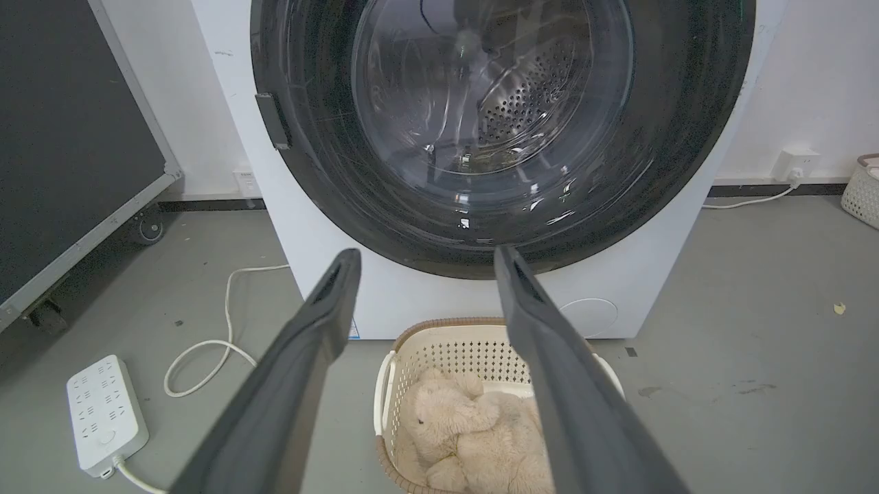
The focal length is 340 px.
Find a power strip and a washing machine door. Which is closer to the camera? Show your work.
Power strip: pixel (103, 412), depth ~ 56.7 cm
Washing machine door: pixel (322, 178), depth ~ 40.6 cm
Compare the depths: 40.6 < 56.7
Closer: washing machine door
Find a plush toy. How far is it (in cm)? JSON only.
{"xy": [461, 432], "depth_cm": 43.9}
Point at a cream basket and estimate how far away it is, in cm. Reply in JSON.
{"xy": [439, 349], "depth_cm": 54.6}
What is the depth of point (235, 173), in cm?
105.3
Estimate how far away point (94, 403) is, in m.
0.583
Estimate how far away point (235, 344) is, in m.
0.702
